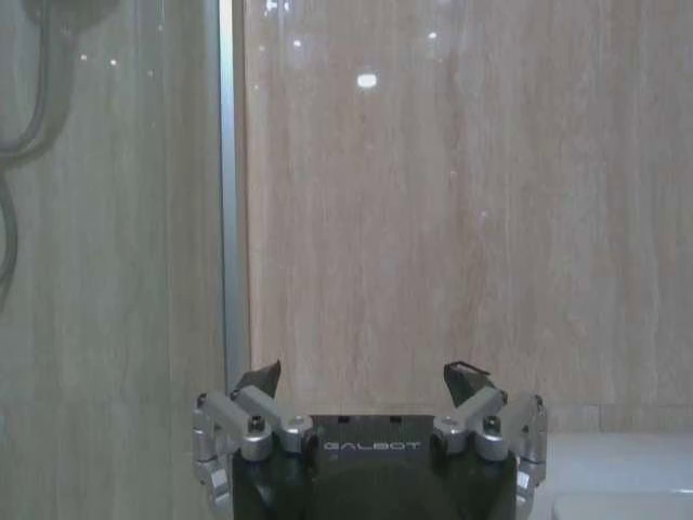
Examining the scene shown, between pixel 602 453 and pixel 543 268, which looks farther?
pixel 543 268

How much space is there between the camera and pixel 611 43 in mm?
484

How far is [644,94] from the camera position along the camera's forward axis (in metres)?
0.483

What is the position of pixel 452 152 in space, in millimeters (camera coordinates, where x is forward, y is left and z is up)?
(506, -150, 125)

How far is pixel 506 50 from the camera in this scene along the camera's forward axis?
496mm

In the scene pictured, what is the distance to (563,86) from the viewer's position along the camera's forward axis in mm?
492

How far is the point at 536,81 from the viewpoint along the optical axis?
0.495 m

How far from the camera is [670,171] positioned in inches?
19.06

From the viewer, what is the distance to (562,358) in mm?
498

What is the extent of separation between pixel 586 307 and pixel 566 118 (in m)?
0.205

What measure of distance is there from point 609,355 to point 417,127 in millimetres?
371

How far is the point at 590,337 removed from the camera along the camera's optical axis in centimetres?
49.7

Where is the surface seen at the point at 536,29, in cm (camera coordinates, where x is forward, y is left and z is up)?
(49.1, -26.8, 25.4)

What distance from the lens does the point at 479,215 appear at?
50.6 centimetres

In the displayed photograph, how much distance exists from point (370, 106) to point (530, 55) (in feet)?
0.767

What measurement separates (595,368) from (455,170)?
0.294m

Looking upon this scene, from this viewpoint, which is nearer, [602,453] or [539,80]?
[602,453]

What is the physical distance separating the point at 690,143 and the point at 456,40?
0.342 m

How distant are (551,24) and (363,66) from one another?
271 millimetres

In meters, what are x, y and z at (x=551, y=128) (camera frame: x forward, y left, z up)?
(0.496, -0.292, 0.149)

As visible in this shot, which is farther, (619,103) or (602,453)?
(619,103)
